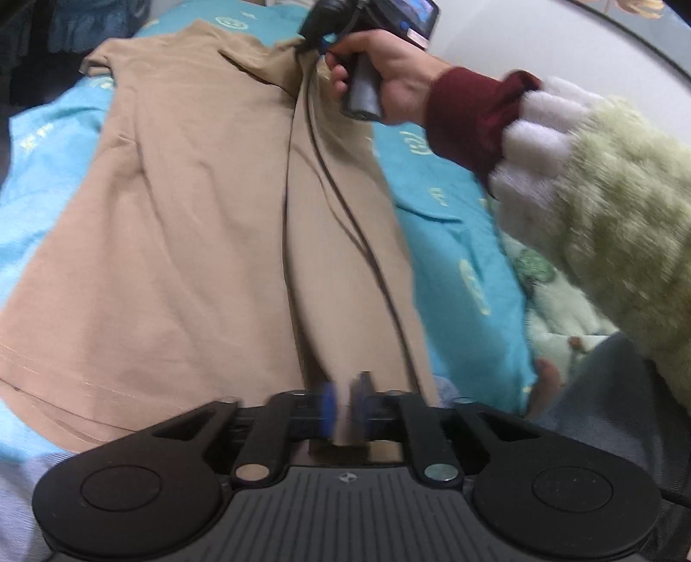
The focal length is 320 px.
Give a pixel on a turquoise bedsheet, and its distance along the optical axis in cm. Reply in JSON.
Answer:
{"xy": [454, 241], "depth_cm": 36.5}

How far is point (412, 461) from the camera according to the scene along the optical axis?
0.210 feet

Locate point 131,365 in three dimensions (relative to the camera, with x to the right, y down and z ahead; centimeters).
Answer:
(-10.4, 3.1, 12.6)

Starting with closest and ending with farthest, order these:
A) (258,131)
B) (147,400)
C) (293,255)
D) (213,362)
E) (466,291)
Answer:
(147,400) → (213,362) → (293,255) → (258,131) → (466,291)

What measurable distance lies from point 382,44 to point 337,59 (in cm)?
5.9

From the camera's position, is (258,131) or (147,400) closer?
(147,400)

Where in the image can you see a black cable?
(345, 207)

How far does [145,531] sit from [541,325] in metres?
0.482

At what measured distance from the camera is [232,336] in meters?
0.163

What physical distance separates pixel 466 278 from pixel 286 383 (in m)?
0.245

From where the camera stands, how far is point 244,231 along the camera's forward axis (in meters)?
0.199

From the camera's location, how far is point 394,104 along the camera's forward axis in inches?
8.81

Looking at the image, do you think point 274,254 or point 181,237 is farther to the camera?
point 274,254

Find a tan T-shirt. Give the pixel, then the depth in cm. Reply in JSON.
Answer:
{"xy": [181, 225], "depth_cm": 17.3}

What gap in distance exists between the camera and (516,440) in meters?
0.074

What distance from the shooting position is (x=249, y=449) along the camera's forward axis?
68 mm

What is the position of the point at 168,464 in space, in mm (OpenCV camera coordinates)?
(-40, 36, 57)

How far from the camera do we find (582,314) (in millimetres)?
370

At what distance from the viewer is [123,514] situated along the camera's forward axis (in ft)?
0.125

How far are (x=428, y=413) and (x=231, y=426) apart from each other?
2.25 inches
